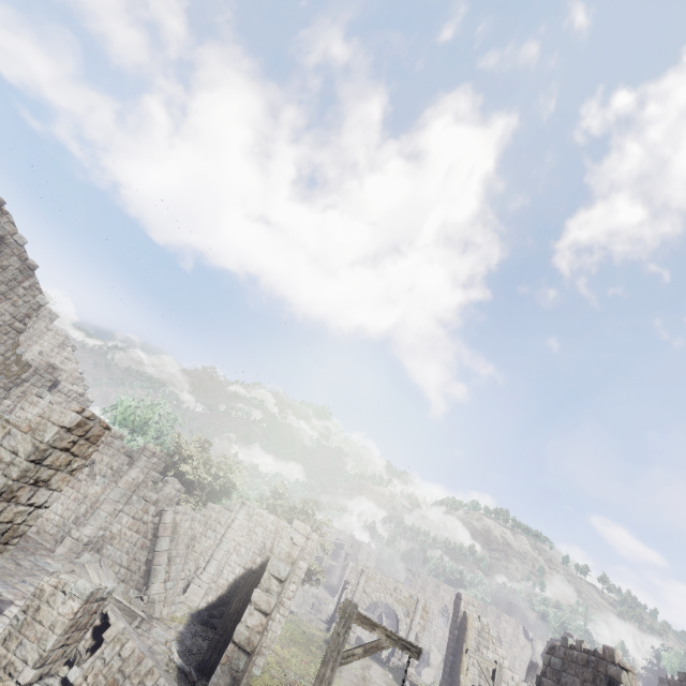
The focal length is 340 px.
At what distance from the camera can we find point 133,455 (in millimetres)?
19719

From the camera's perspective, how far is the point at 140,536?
17750 millimetres

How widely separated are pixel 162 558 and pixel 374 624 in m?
15.4

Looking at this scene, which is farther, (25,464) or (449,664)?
(449,664)

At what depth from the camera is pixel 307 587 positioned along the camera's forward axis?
2304 inches

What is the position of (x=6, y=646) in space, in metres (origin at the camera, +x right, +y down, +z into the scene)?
(-8.11, 7.34, 8.28)

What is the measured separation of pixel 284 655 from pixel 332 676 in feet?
57.6

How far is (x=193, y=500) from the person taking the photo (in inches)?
1054

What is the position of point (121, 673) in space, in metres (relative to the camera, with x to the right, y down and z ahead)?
(-5.59, 8.35, 8.66)

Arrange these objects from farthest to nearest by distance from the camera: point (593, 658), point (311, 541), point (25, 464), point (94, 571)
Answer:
point (311, 541) > point (94, 571) > point (593, 658) > point (25, 464)

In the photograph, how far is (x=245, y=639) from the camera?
10.2 metres

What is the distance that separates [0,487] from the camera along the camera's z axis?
568cm

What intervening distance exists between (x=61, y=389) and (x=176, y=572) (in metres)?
15.6

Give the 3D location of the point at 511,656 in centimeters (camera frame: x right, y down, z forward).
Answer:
(2613, 4853, 5309)

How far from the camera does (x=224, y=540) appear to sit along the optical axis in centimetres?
2170

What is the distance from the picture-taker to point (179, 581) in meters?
17.3

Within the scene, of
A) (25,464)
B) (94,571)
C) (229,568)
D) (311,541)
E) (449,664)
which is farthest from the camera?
(449,664)

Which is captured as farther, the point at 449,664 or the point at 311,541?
the point at 449,664

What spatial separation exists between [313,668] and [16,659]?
16010 mm

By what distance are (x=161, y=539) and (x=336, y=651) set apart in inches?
601

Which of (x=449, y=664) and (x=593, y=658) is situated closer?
(x=593, y=658)

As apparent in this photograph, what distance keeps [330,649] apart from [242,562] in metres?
18.9

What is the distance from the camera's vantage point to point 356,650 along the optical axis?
595 centimetres
